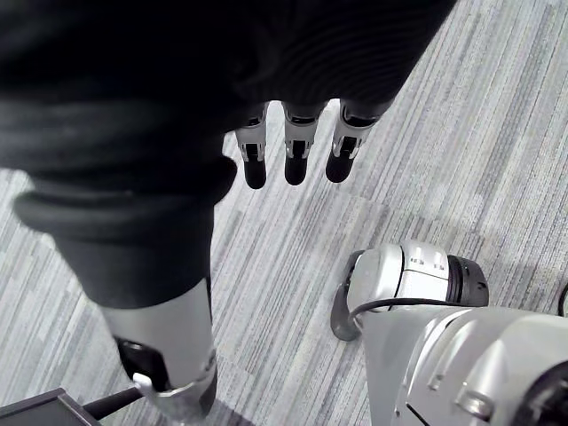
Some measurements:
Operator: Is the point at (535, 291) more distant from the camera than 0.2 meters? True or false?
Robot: True
